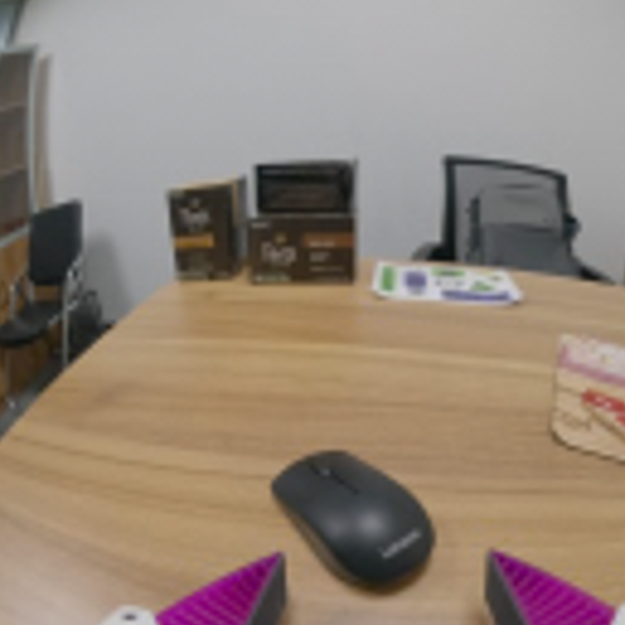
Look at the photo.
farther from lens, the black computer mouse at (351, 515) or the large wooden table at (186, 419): the large wooden table
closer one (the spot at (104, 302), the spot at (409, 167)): the spot at (409, 167)
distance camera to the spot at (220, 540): 0.2 metres
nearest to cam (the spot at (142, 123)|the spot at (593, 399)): the spot at (593, 399)
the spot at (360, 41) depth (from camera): 1.5 metres
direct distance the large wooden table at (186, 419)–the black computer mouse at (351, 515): 0.2 metres
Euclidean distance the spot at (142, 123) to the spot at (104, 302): 1.0 metres
